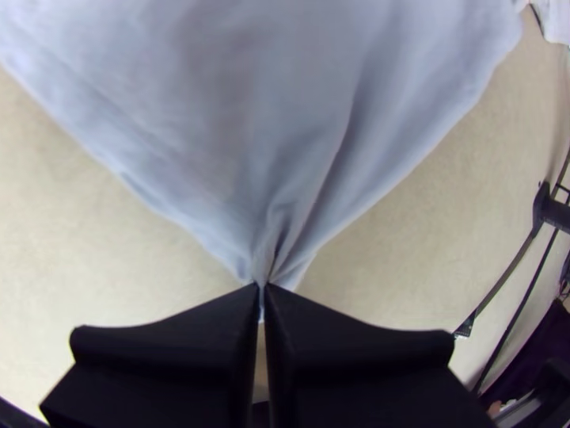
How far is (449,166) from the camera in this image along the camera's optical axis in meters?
0.146

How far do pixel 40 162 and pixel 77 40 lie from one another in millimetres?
58

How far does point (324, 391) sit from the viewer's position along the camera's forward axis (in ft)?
0.122

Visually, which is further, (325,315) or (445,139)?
(445,139)

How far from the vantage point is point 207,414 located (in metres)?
0.031

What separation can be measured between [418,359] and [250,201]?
3.64 inches

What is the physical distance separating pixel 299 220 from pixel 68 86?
0.400ft

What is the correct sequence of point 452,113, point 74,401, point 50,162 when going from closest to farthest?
1. point 74,401
2. point 50,162
3. point 452,113

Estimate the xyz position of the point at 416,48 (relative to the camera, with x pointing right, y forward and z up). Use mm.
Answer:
(74, 117, 90)

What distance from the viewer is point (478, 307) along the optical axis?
0.213m

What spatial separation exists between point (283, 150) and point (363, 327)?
0.081 m

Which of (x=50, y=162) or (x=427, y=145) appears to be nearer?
(x=50, y=162)

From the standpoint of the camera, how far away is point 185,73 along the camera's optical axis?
0.313ft

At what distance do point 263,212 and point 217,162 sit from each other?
2.9 cm

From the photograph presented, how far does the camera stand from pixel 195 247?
120mm

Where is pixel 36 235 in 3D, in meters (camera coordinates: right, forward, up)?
(-0.123, 0.094, -0.011)

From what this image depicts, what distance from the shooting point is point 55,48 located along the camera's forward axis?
0.071 m

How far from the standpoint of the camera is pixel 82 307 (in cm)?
11.2

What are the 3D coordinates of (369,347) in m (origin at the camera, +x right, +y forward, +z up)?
(0.015, 0.040, -0.022)

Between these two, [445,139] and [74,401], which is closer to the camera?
[74,401]

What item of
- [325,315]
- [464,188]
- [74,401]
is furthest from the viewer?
[464,188]

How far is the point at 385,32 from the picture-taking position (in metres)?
0.110

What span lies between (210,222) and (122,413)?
93mm
